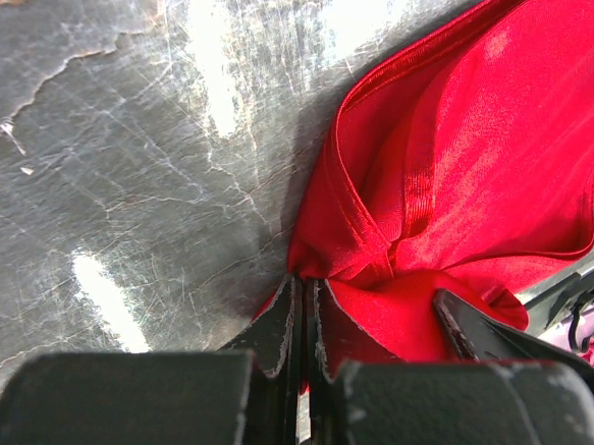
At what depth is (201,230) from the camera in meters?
0.118

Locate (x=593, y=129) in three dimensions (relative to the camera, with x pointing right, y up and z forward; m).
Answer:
(0.154, 0.048, 0.201)

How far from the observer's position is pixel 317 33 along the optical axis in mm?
98

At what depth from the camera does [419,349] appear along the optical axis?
0.178 meters

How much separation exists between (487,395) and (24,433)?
3.6 centimetres

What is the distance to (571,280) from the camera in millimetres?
411

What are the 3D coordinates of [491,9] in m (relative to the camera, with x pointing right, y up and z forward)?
(0.059, 0.064, 0.119)

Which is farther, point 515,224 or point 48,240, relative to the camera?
point 515,224

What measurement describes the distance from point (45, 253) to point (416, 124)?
108mm

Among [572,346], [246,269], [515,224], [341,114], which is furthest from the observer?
[572,346]

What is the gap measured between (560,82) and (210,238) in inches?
6.10

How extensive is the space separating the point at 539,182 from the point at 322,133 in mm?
150

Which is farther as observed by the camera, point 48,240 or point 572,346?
point 572,346

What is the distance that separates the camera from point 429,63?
0.122m

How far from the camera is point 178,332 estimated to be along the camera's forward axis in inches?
5.57

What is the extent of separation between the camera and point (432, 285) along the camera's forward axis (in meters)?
0.199

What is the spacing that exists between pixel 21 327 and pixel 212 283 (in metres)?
0.053

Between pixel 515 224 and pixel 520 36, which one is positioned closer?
pixel 520 36

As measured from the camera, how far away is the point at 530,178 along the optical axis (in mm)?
199

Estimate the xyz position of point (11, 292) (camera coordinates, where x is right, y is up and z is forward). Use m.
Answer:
(-0.071, -0.018, 0.100)

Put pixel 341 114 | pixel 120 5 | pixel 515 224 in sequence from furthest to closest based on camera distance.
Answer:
pixel 515 224 → pixel 341 114 → pixel 120 5

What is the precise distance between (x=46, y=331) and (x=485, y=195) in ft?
0.592

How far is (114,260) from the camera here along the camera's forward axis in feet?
0.359
